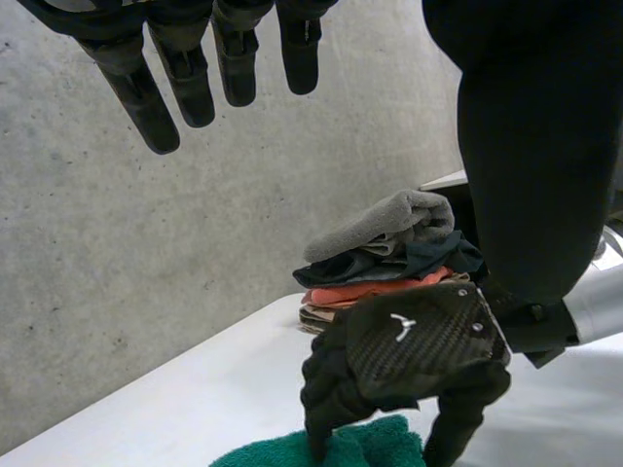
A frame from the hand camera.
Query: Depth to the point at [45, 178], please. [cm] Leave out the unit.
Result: 59.6
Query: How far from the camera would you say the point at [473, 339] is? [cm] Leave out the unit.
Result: 22.1
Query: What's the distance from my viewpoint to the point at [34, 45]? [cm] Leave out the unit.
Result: 60.0
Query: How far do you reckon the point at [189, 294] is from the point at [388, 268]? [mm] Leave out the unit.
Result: 422
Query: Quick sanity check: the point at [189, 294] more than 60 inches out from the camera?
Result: Nope.
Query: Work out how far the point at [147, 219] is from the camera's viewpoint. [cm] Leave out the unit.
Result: 72.1
